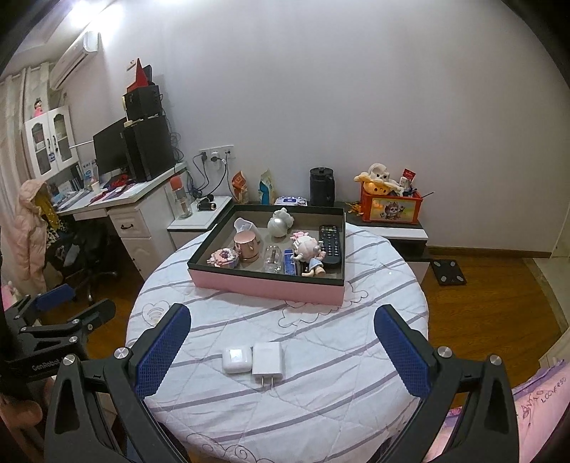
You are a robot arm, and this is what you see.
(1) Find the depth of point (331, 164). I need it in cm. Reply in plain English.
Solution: 121.2 cm or so.
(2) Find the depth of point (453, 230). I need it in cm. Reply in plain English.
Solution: 126.4 cm or so.
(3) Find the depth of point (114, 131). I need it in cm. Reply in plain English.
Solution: 110.9 cm or so.
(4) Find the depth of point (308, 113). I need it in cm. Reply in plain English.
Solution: 106.3 cm or so.
